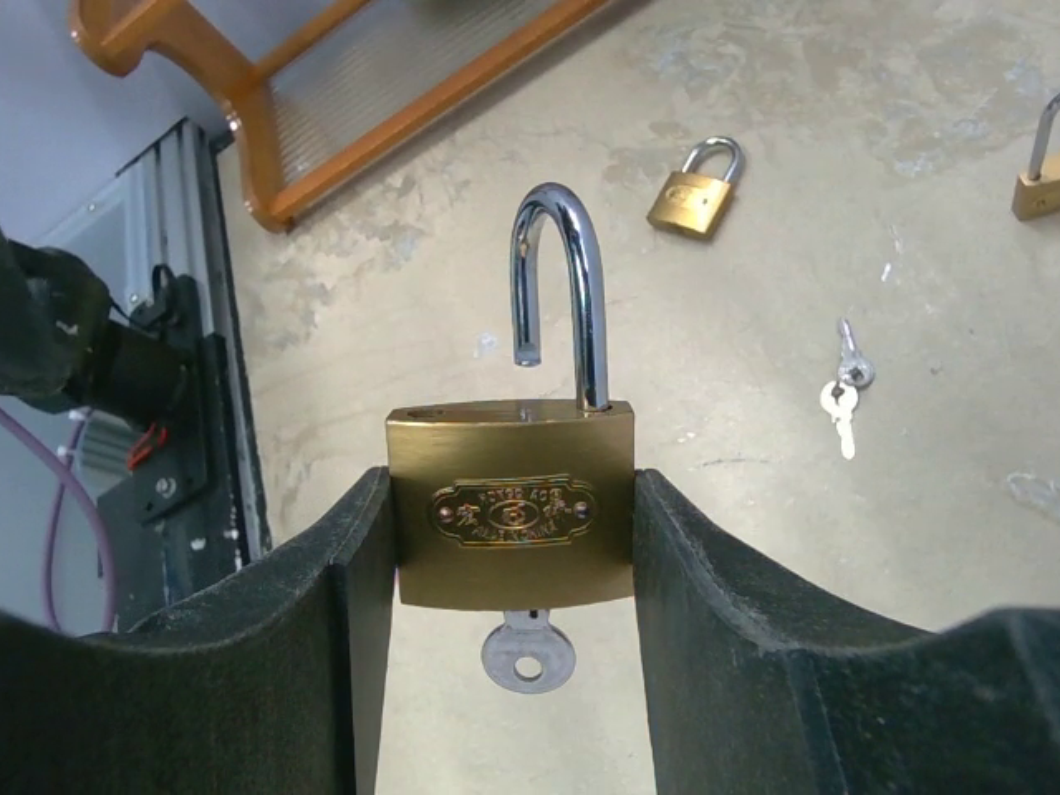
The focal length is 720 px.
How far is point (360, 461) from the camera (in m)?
0.441
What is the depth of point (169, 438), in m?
0.515
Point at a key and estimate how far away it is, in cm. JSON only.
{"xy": [840, 396], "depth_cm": 32.2}
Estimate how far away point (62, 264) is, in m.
0.438
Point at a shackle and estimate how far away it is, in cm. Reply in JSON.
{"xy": [554, 202], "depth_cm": 13.4}
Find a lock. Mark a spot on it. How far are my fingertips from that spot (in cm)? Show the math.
Where the fingertips would meet: pixel (517, 482), depth ~ 15.0 cm
Lock: pixel (694, 197), depth ~ 38.3 cm
Ahead = object depth - fingertip depth = 38.3 - 15.0 = 23.3 cm
Right of the fingertips ~ 9.2 cm
Down from the fingertips ~ -12.8 cm
Distance = sqrt(ahead**2 + right**2 + down**2) = sqrt(23.3**2 + 9.2**2 + (-12.8)**2) = 28.1 cm
